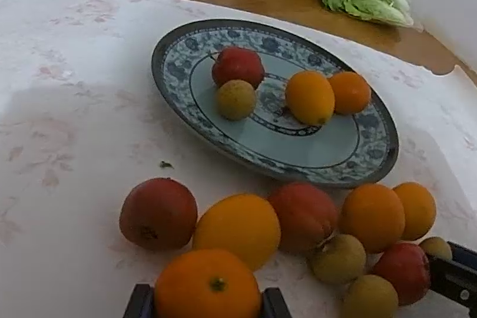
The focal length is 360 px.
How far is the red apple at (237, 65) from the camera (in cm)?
21.6
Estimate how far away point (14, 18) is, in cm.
24.4
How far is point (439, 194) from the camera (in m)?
0.232
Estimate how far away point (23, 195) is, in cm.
15.3
